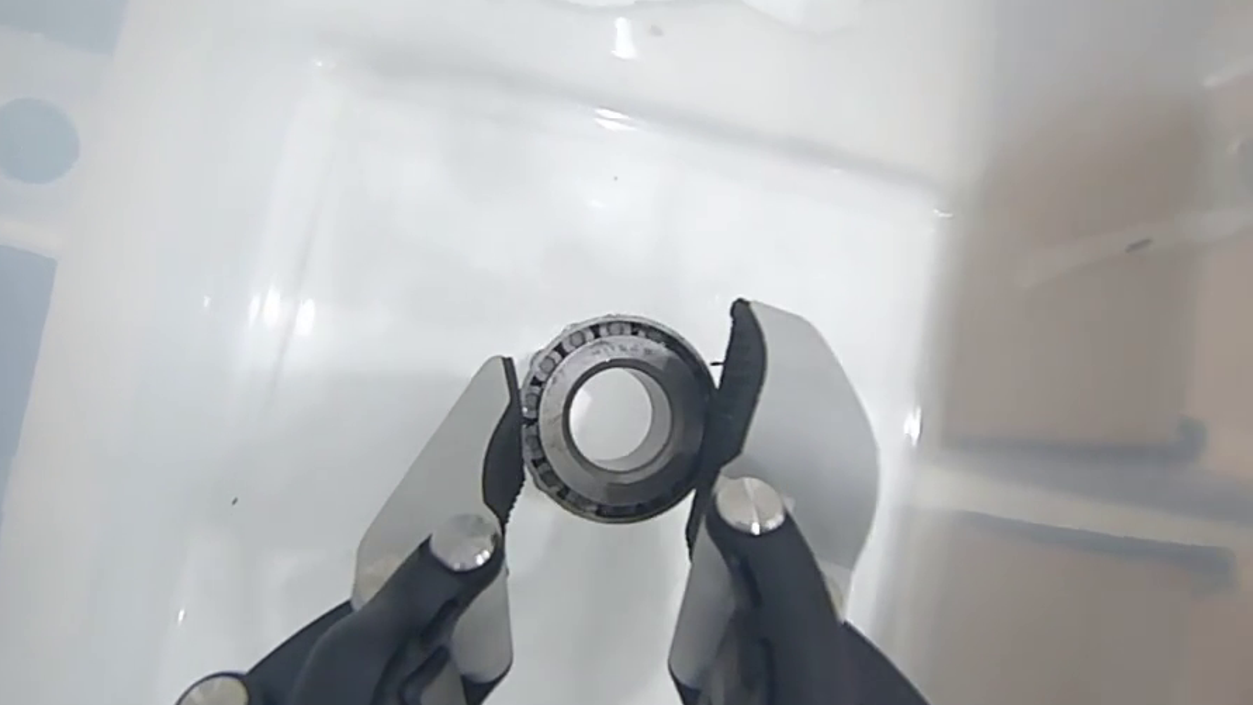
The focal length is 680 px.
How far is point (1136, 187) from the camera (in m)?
0.125
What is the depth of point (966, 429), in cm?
16.2
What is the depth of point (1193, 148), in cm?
11.4
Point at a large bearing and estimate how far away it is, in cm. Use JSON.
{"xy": [640, 483], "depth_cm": 12.2}
